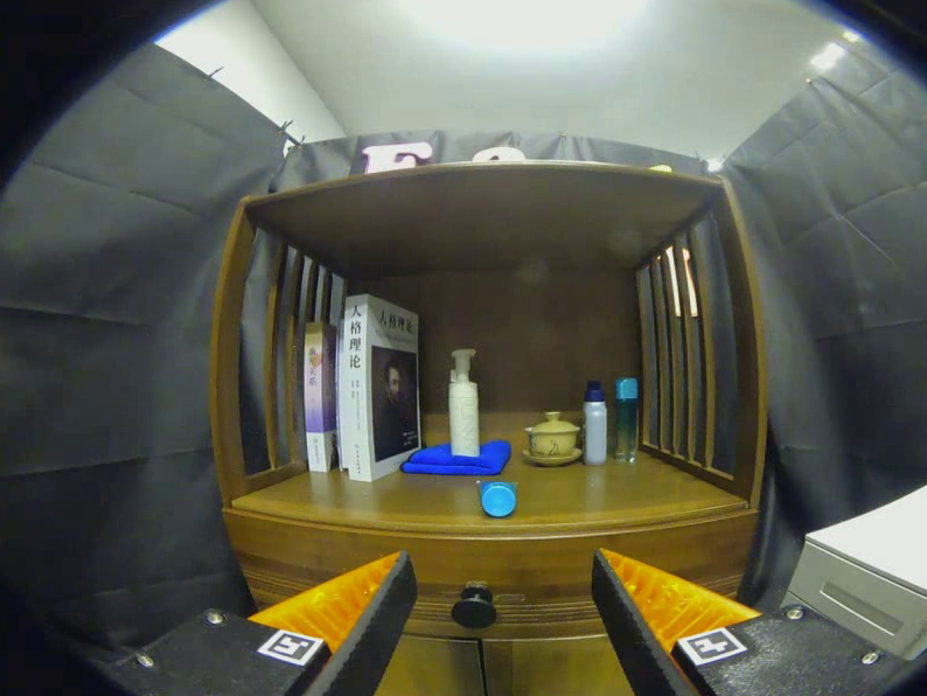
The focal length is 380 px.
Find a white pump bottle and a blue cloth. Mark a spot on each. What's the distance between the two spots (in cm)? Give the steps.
White pump bottle: pixel (464, 389), depth ~ 55.3 cm
Blue cloth: pixel (432, 463), depth ~ 50.4 cm
Offset across the image ~ 12.1 cm
Depth offset = 55.3 - 50.4 = 4.9 cm
Distance = sqrt(offset across the image**2 + depth offset**2) = sqrt(12.1**2 + 4.9**2) = 13.1 cm
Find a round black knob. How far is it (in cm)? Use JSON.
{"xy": [474, 614], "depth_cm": 25.6}
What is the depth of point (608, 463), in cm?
53.7
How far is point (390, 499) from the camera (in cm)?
38.5
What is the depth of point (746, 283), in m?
0.303
